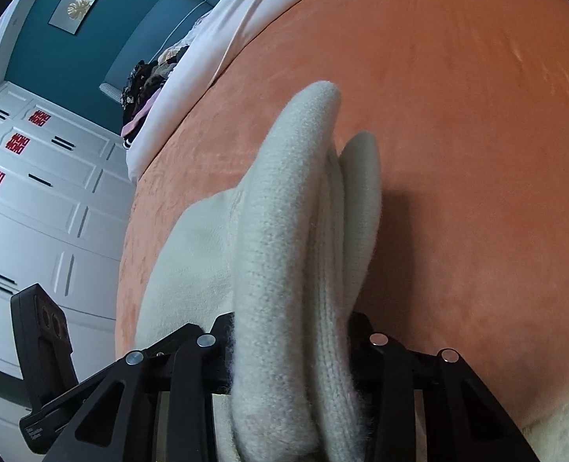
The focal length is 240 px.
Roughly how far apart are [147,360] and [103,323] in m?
1.448

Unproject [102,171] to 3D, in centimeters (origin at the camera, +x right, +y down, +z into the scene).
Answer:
(-145.3, -47.7, 150.6)

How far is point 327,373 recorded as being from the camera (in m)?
0.065

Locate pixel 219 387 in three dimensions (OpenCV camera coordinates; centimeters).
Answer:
(-2.1, 4.9, 6.3)

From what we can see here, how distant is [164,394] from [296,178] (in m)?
0.090

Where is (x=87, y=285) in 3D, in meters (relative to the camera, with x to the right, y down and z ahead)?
(-1.153, 0.313, 1.056)

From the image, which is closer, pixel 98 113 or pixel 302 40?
pixel 302 40

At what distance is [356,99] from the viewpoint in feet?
0.796

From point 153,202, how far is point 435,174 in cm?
74.0

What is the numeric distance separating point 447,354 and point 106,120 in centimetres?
252.9

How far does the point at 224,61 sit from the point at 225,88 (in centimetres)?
25.7

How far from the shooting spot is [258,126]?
37.4cm

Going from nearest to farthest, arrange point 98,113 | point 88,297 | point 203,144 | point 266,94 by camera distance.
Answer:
point 266,94 < point 203,144 < point 88,297 < point 98,113

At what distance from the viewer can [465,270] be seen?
0.402 ft

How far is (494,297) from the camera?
0.103 metres

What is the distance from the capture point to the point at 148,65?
966 millimetres

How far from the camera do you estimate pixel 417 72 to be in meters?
0.195

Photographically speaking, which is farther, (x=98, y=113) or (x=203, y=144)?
(x=98, y=113)

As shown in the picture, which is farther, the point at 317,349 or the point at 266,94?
the point at 266,94

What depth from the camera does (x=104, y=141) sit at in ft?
5.359

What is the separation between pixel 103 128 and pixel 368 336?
255.9 cm

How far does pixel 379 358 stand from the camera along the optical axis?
0.069m

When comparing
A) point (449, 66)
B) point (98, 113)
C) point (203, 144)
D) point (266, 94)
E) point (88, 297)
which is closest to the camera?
point (449, 66)
